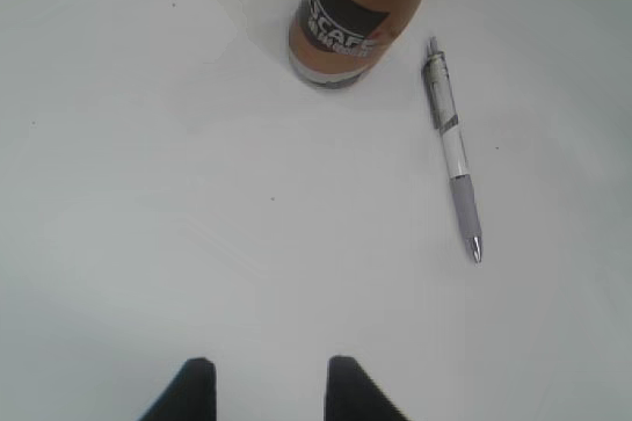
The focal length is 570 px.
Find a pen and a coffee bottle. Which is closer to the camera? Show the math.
Pen: pixel (435, 70), depth ≈ 37.1 cm
Coffee bottle: pixel (342, 30), depth ≈ 29.9 cm
Compare the depths: 29.9 < 37.1
Closer: coffee bottle
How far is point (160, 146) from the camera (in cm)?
34.1
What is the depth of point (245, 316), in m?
0.334
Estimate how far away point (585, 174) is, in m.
0.388
